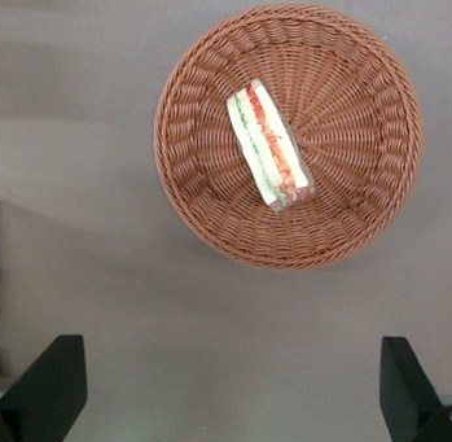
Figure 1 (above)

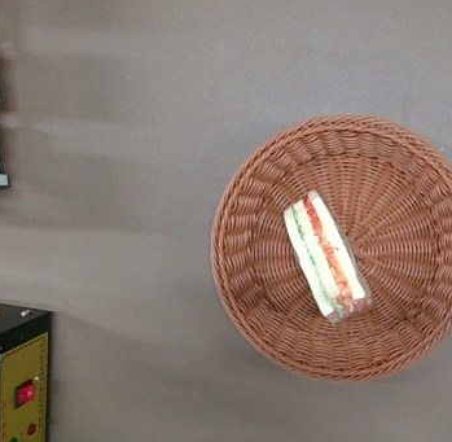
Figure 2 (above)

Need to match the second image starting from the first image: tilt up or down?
up
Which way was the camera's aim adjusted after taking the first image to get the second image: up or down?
up
